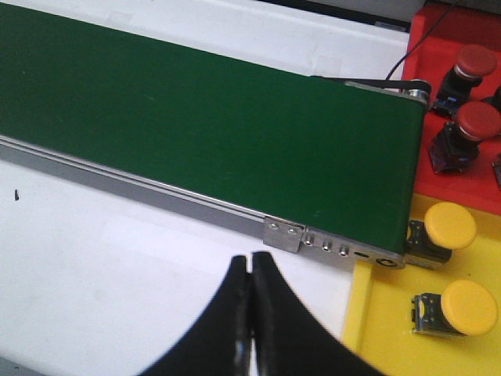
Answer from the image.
The gripper, to aim squarely at the yellow tray at (378, 333), must move in the image down.
The gripper, to aim squarely at the yellow button at (468, 305), must move in the image down.
Distance from the fingertips to the red plastic tray at (473, 188): 35.6 centimetres.
